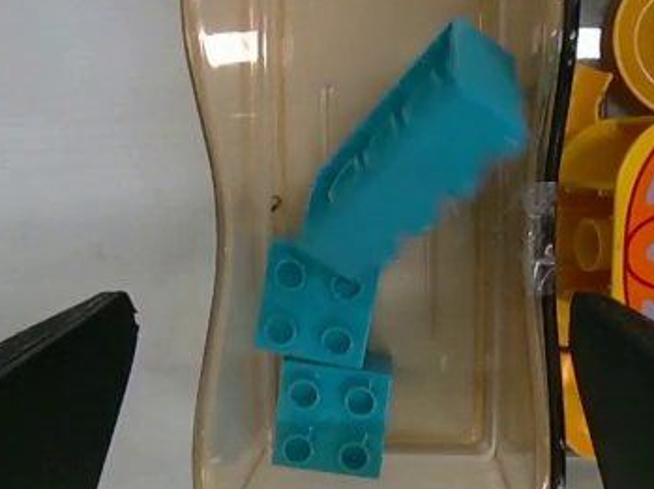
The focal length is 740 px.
**Please determine how far apart pixel (175,102) and pixel (388,366) are. Answer in centimetres.**
Roughly 10.2 cm.

**Distance from pixel (401,259) to pixel (499,480), in centimetres?**
Roughly 7.0 cm.

**Which one is deeper in the image, pixel (563,463) or pixel (175,102)?**
Pixel (175,102).

**Report the depth value at pixel (158,343). Answer in centimetres.**
Roughly 23.4 cm.

**What is the depth value of pixel (270,27), in centimetres?**
Roughly 21.6 cm.

